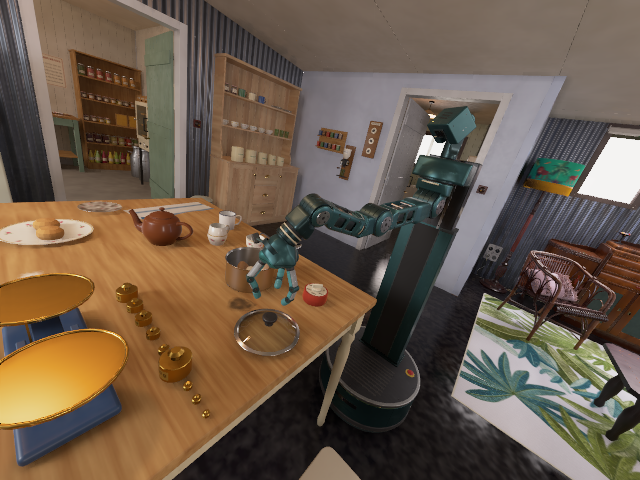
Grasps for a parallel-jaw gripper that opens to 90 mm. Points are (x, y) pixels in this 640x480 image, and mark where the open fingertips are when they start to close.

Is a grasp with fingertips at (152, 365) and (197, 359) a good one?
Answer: Yes

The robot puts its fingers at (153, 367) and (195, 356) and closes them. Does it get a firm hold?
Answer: Yes

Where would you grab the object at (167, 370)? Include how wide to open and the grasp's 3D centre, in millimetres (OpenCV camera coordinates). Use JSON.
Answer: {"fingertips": [[152, 367], [196, 357]], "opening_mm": 80, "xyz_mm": [-306, 258, 518]}

